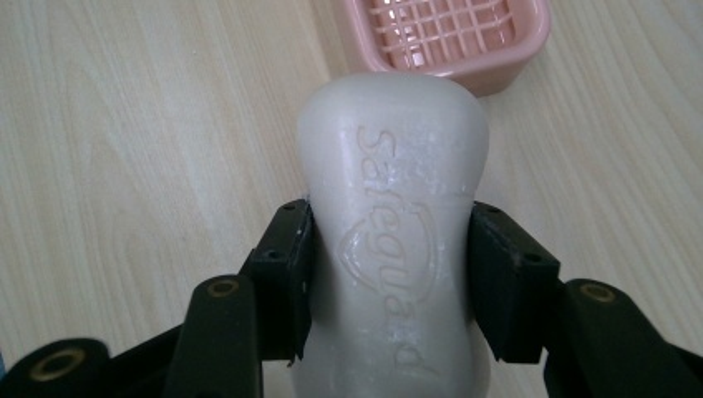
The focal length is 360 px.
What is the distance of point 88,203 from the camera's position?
175 millimetres

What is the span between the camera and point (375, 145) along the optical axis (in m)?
0.07

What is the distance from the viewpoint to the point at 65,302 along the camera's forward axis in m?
0.17

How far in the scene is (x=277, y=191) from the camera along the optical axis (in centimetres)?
17.7

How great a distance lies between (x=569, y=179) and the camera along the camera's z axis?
0.18m

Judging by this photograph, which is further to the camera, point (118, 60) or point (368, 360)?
point (118, 60)

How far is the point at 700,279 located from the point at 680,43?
12.1 centimetres

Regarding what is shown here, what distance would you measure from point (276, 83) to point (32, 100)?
0.401 feet

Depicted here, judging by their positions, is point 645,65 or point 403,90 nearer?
point 403,90

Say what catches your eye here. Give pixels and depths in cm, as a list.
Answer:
- soap bar (395, 216): 6.9 cm
- pink soap dish (506, 63): 15.2 cm

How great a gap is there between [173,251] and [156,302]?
2.5 centimetres

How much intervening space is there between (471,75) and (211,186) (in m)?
0.13

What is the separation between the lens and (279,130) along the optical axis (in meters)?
0.18

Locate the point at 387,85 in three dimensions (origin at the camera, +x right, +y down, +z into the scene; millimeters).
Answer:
(7, -23, 74)

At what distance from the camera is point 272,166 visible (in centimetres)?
17.8

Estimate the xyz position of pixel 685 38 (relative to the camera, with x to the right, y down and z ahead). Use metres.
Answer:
(0.175, -0.084, 0.188)

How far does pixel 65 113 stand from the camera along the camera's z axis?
179 millimetres
